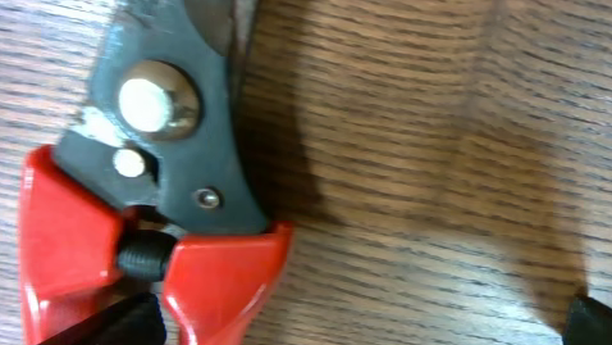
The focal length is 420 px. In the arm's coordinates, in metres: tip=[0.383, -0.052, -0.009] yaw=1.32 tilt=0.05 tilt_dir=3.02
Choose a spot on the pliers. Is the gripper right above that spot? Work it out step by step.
Pliers: pixel (140, 209)
Spot straight below the gripper: (364, 303)
Offset right in the picture ≈ -0.042 m
Offset up in the picture ≈ 0.031 m
Picture right, in the arm's axes = (cos(yaw), sin(yaw)) = (cos(1.32), sin(1.32)) = (0.248, 0.969)
Picture up, in the arm's axes = (-sin(yaw), cos(yaw)) = (-0.969, 0.248)
Move = offset right × picture right + offset up × picture up = -0.042 × (0.248, 0.969) + 0.031 × (-0.969, 0.248) = (-0.040, -0.033) m
New position = tip + move = (0.383, -0.052) + (-0.040, -0.033) = (0.343, -0.085) m
Distance to move = √((-0.040)² + (-0.033)²) = 0.052 m
Lined up (within 0.02 m)? 0.052 ≥ 0.02, so no
